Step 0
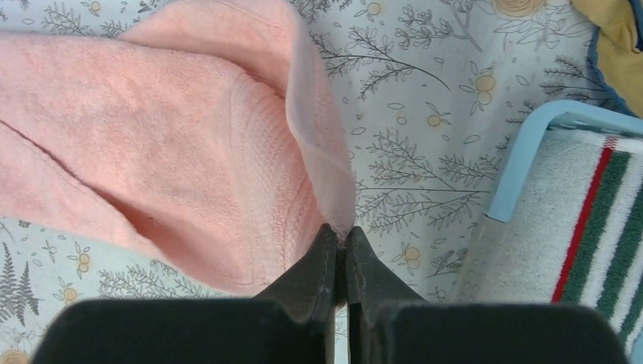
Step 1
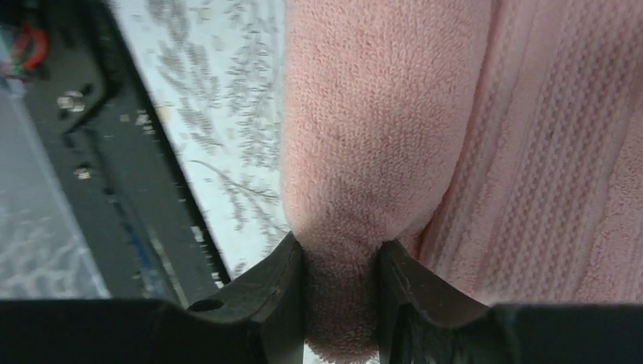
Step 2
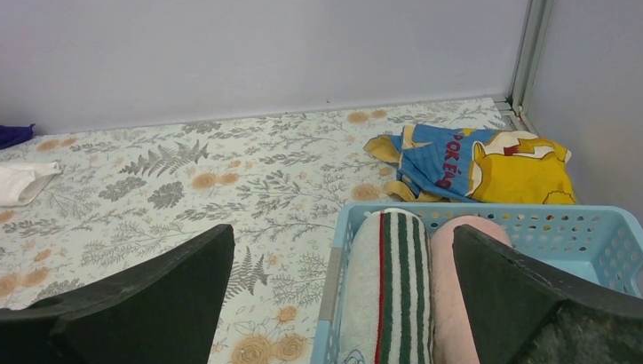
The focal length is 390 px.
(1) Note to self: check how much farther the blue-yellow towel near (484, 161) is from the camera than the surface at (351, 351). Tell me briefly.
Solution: Close to 8.0 inches.
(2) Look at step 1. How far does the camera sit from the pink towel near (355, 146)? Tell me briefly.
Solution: 4.0 inches, roughly.
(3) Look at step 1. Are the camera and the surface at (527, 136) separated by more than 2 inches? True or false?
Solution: True.
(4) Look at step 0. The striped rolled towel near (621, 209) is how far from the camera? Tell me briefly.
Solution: Roughly 6.9 inches from the viewpoint.
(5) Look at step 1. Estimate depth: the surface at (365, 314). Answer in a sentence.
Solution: That's 4.5 inches.
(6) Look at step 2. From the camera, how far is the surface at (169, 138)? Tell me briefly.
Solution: Roughly 29.4 inches from the viewpoint.
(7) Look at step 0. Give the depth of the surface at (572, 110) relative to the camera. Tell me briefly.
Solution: About 6.9 inches from the camera.
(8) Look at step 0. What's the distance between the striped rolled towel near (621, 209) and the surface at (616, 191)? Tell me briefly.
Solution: Looks like 0.3 inches.
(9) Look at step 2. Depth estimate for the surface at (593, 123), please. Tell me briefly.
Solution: 19.3 inches or so.
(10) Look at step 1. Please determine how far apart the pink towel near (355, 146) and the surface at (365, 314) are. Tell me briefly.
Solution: Best guess: 2.0 inches.
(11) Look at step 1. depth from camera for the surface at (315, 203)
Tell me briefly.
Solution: Looks like 4.3 inches.
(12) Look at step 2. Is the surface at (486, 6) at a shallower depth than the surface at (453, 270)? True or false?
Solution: False.
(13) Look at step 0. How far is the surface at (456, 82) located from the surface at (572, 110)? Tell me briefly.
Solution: Looks like 3.9 inches.
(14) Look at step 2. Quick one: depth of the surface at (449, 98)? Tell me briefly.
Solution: 28.6 inches, roughly.
